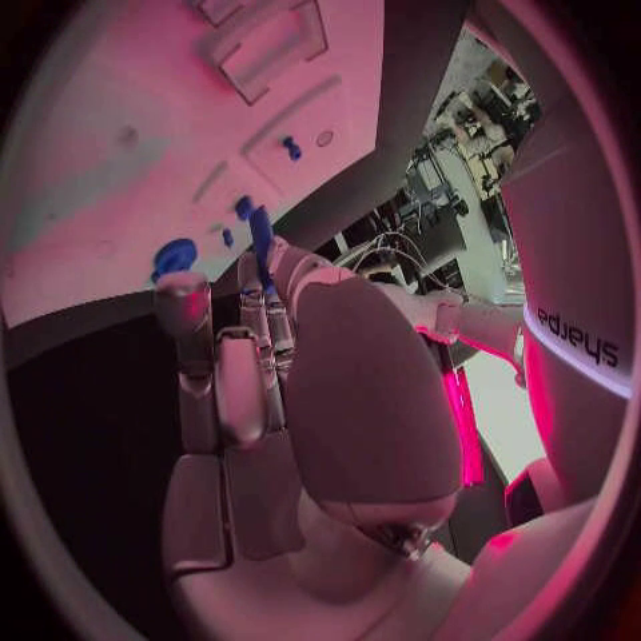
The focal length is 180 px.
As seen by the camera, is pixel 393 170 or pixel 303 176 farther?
pixel 393 170

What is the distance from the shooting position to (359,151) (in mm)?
238

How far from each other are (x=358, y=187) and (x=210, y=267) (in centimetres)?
35.1

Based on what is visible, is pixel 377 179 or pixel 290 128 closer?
pixel 290 128

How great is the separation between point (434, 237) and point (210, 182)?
4.799 ft

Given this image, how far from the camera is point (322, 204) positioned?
1.198ft

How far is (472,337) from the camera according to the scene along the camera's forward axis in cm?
36.0

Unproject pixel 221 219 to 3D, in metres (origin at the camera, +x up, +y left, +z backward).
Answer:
(0.109, 0.128, -0.209)

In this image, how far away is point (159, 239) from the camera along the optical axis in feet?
0.520

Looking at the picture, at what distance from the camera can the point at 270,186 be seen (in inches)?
8.29

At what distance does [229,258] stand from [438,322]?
0.520m

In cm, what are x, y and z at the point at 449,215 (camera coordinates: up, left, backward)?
(63.0, -99.9, -104.1)

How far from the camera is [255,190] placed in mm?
200

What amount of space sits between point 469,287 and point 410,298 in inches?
98.72

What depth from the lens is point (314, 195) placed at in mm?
311

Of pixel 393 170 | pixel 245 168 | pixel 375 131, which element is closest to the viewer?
pixel 245 168

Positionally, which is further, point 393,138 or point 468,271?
point 468,271

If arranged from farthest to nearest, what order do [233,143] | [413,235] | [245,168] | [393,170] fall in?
1. [413,235]
2. [393,170]
3. [245,168]
4. [233,143]

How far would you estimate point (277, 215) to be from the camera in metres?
0.295

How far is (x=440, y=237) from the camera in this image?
3.641ft

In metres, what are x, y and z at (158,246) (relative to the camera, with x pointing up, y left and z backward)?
(0.074, 0.196, -0.164)

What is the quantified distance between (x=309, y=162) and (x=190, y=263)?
200 millimetres

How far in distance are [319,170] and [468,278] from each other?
2714 millimetres
